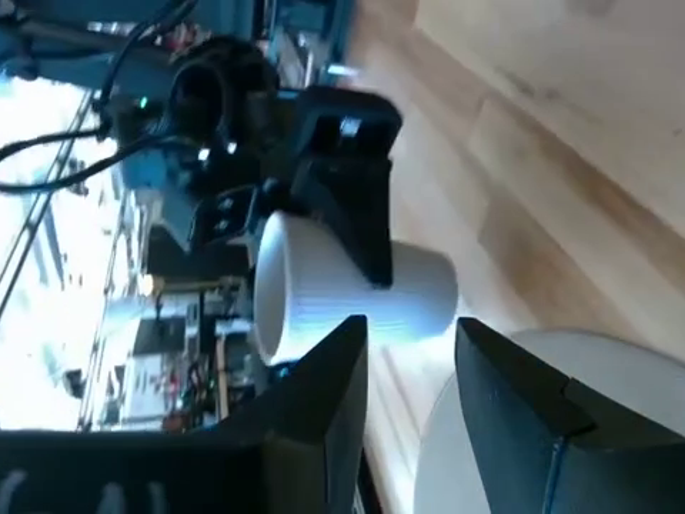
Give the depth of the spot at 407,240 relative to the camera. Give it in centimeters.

42.8 centimeters

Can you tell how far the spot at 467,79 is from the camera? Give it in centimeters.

32.9 centimeters

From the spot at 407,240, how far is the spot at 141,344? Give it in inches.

167.6 inches

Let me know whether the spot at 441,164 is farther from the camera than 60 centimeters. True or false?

false

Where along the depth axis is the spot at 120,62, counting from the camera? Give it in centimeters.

38.5 centimeters

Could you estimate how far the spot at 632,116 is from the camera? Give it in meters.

0.199 meters

